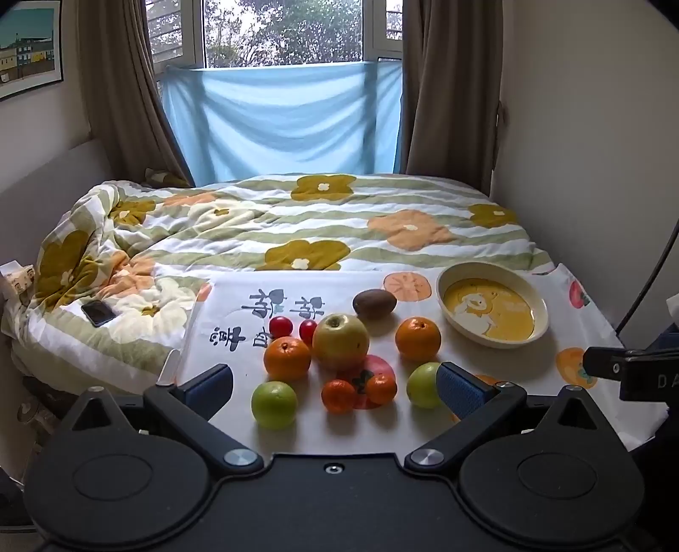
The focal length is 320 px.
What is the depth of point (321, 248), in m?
0.967
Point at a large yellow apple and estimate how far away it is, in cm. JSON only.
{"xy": [340, 344], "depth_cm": 37.6}
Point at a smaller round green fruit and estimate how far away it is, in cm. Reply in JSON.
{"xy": [274, 399], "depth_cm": 32.6}
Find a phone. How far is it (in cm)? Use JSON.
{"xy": [97, 311], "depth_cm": 75.3}
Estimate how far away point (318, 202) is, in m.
1.238
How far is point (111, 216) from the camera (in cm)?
103.1
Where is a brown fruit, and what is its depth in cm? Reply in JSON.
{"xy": [371, 303], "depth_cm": 46.2}
